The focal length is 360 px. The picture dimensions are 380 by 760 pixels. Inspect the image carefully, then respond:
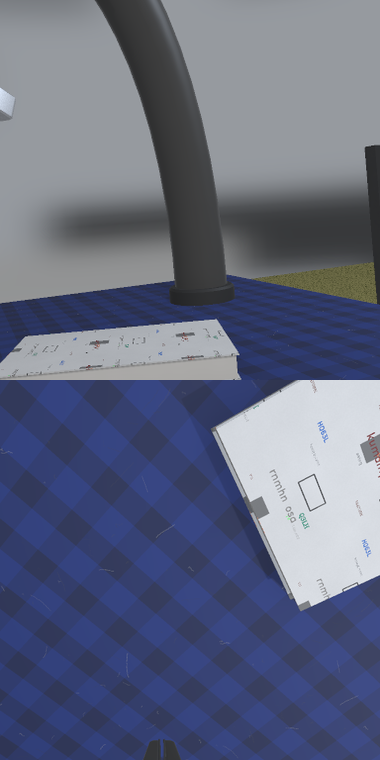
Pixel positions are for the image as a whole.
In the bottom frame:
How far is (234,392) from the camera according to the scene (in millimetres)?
210

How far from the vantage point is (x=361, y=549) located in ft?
0.744

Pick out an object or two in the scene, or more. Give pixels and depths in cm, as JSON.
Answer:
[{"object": "book", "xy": [359, 475], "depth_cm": 21.2}]

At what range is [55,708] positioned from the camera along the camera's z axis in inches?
10.60

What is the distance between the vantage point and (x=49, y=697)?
0.266 meters

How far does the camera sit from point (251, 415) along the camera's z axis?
19.6 centimetres

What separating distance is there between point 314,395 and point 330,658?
17.6 centimetres

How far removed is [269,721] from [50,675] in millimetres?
171

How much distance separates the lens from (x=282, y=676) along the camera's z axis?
0.275 meters

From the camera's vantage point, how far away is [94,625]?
0.249 meters

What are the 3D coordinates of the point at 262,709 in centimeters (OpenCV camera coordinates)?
(5.4, 10.7, 28.4)

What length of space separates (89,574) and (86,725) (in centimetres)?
12.6

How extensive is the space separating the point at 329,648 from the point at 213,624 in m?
0.086

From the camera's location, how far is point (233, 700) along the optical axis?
0.916ft

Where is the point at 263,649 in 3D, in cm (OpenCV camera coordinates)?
(5.1, 5.7, 26.7)
